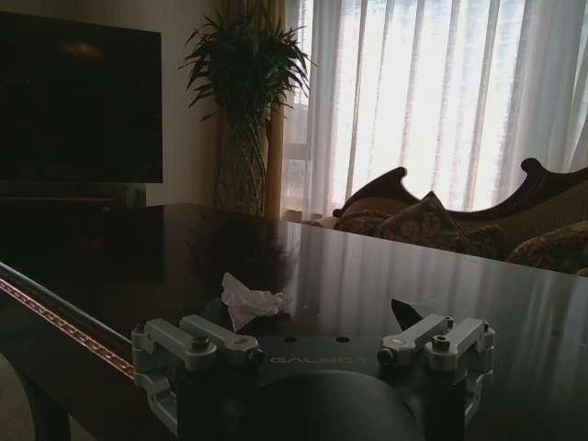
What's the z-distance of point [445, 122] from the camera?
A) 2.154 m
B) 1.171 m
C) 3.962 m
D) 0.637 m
A
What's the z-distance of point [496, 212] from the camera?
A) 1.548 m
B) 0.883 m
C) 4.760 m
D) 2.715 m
A
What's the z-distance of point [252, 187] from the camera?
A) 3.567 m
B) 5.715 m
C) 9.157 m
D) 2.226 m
D
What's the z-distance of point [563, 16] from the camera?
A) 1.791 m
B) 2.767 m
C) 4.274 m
A
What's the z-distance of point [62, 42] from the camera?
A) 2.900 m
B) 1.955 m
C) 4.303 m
B
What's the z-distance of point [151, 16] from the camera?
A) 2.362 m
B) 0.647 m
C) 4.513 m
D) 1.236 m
A
